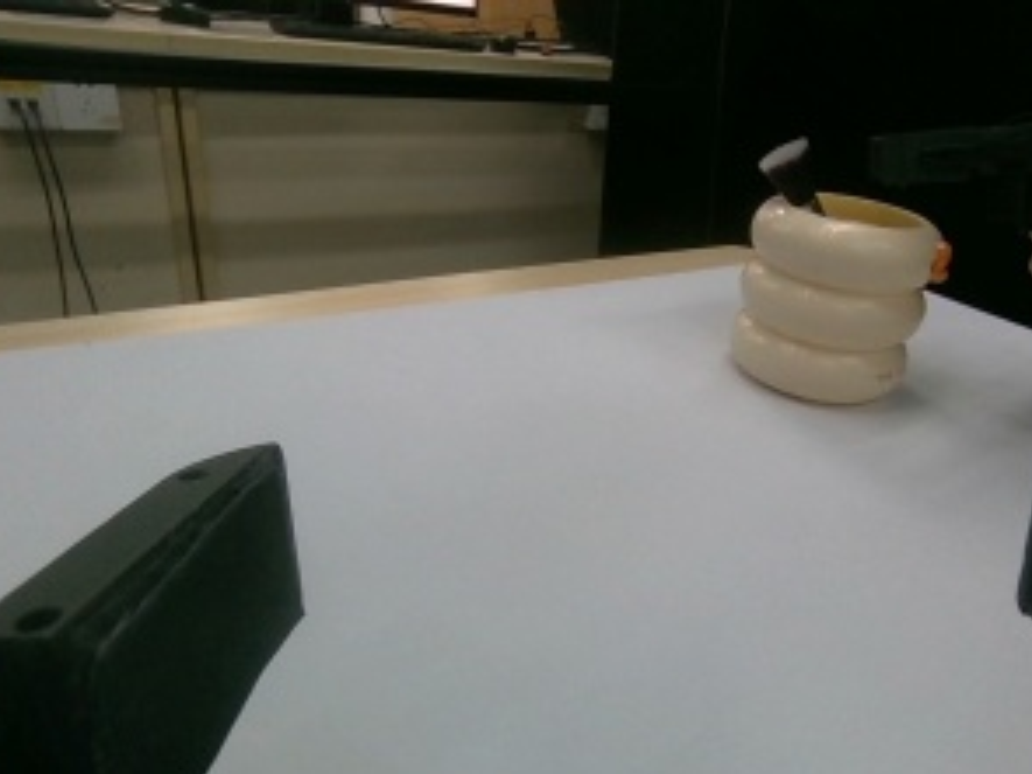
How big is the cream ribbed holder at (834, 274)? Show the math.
Actual size ≈ 9.6 cm
Edge pixels: (745, 281), (923, 316)
Apparent size = √((923 − 745)² + (316 − 281)²) = 181 px
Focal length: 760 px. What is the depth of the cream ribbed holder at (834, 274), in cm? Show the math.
Depth = focal length × actual size / apparent size = 760 × 9.6 / 181 = 40.3 cm
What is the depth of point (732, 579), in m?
0.280
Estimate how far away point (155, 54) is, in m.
0.936
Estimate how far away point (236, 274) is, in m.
1.482
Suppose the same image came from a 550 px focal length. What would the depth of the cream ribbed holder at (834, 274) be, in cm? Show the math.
Depth = focal length × actual size / apparent size = 550 × 9.6 / 181 = 29.2 cm
